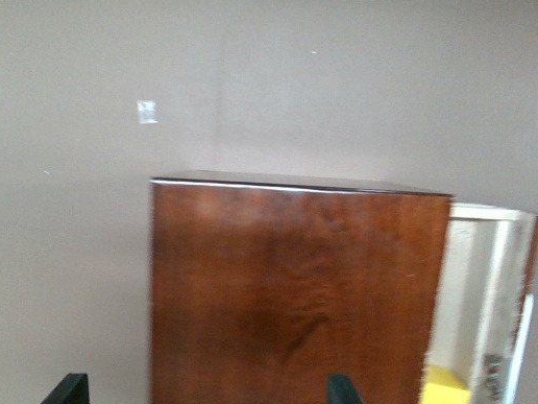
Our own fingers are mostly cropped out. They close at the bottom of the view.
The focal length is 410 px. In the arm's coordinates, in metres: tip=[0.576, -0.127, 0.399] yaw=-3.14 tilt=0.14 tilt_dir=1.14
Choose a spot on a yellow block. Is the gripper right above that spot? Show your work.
Yellow block: at (444, 398)
Going straight down, the gripper lands at: (232, 259)
Gap right in the picture ≈ 0.213 m
Gap up in the picture ≈ -0.158 m
Picture right, in the arm's axes = (cos(yaw), sin(yaw)) = (cos(-3.14), sin(-3.14)) = (-1.000, -0.002)
Picture up, in the arm's axes = (-sin(yaw), cos(yaw)) = (0.002, -1.000)
Move = gap right × picture right + gap up × picture up = 0.213 × (-1.000, -0.002) + (-0.158) × (0.002, -1.000) = (-0.213, 0.158) m
Goal = tip + move = (0.576, -0.127) + (-0.213, 0.158) = (0.363, 0.031) m
Length of the move = √((-0.213)² + 0.158²) = 0.265 m
Lined up (within 0.02 m)? 0.265 ≥ 0.02, so no
